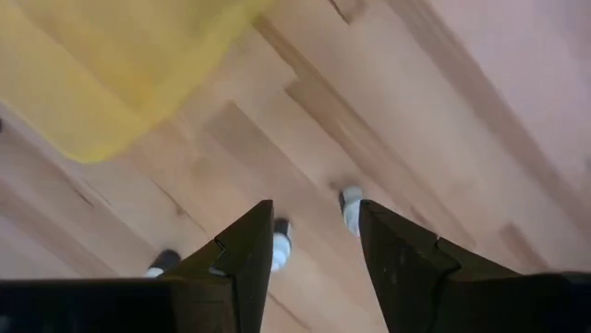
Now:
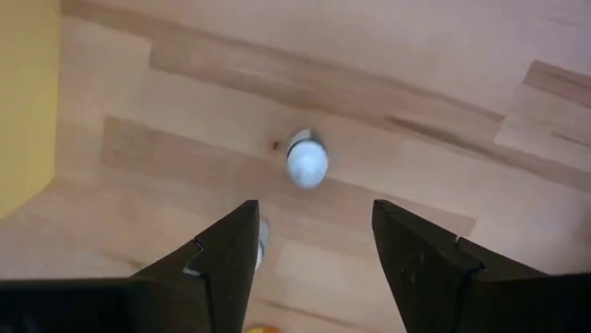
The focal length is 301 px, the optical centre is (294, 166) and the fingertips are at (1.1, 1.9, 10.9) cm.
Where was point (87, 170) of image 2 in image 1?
[191, 128]
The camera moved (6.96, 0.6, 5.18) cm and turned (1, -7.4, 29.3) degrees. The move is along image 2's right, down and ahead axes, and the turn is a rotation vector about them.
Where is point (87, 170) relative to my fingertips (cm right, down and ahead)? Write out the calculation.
In image 1: (191, 128)
Lens distortion: small
With the camera's turn undone = (191, 128) rotated by (-1, 7.4, -29.3) degrees = (227, 178)
Parallax in x = 227 - 87 = 140 px
Pixels from centre = 227 - 294 = -67 px
Depth = (focal length × move right - pixels from centre × move ahead) / parallax = (301 × 6.96 - (-67) × 5.18) / 140 = (2094.96 - (-347.06)) / 140 = 2442.02 / 140 = 17.4 cm
Right of the camera ≈ -12.1 cm
Down from the camera ≈ 0.3 cm
From the fingertips = (right, down, depth) - fingertips = (-12.1, 0.3, 17.4) - (1.1, 1.9, 10.9) = (-13.2, -1.6, 6.5) cm
Between the fingers? no
